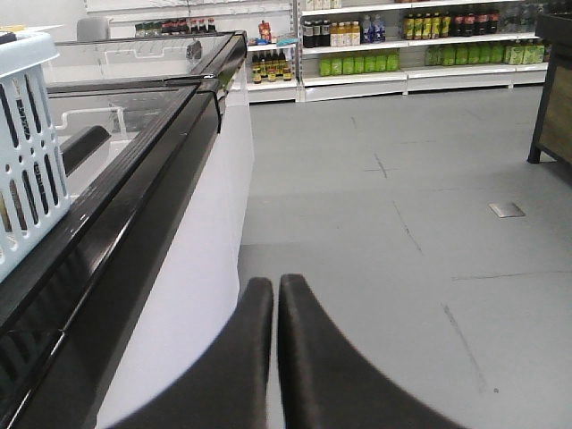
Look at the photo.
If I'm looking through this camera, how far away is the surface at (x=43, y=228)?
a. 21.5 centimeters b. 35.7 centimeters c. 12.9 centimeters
b
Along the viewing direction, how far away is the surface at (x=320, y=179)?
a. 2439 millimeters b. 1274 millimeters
a
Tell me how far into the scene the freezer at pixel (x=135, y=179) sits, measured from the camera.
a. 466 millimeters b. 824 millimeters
a
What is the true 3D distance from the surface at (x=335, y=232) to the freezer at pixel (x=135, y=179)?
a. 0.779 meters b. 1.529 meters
b
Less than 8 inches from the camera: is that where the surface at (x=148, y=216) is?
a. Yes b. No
b
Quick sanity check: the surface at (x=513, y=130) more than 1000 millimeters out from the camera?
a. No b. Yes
b
